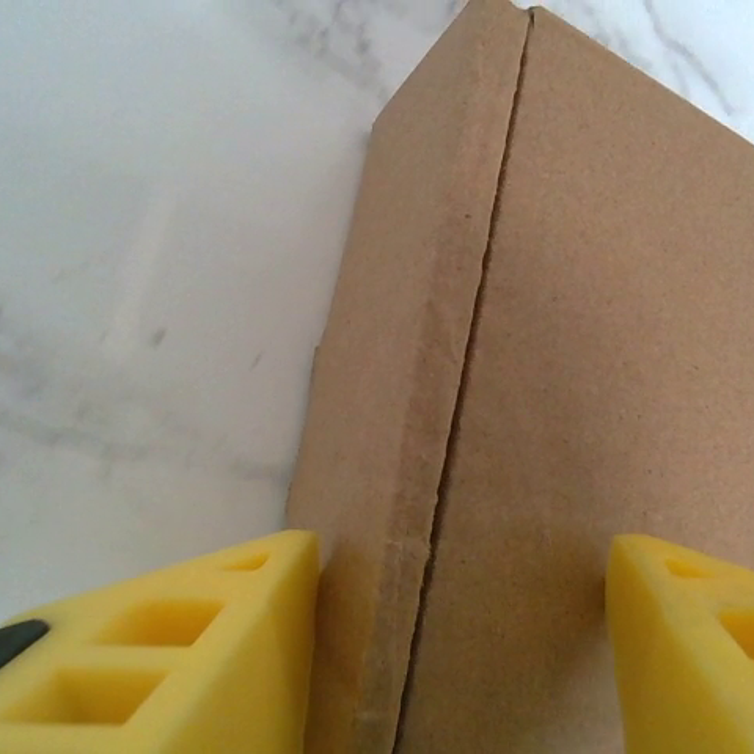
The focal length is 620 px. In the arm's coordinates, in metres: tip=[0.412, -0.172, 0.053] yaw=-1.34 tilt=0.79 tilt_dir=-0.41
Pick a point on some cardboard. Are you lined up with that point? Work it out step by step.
Cardboard: at (608, 325)
Where the gripper would land if lowered vertically: (467, 565)
Offset right in the image ≈ 0.019 m
Offset up in the image ≈ 0.038 m
Image right, in the arm's axes = (cos(yaw), sin(yaw)) = (cos(-1.34), sin(-1.34)) = (0.229, -0.973)
Image up, in the arm's axes = (-sin(yaw), cos(yaw)) = (0.973, 0.229)
Move = offset right × image right + offset up × image up = 0.019 × (0.229, -0.973) + 0.038 × (0.973, 0.229) = (0.041, -0.010) m
Target = tip + move = (0.412, -0.172) + (0.041, -0.010) = (0.453, -0.182) m
Distance to move = √(0.041² + (-0.010)²) = 0.042 m
Lined up (within 0.02 m)? 0.042 ≥ 0.02, so no
